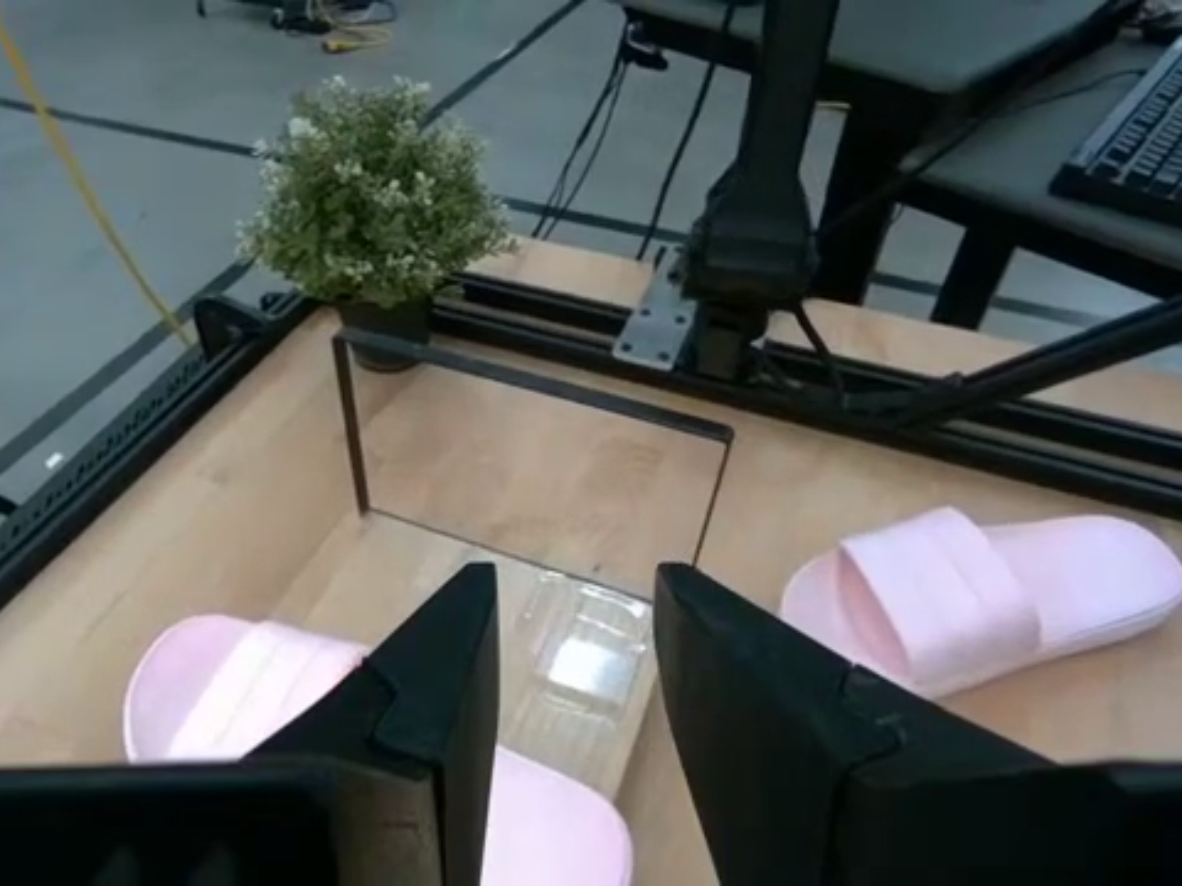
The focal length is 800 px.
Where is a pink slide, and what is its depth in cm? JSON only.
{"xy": [951, 601], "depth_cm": 43.0}
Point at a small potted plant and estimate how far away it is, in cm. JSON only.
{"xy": [377, 220], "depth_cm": 52.6}
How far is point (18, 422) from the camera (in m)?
1.93
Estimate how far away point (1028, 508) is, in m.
0.56
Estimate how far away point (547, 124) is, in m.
3.14
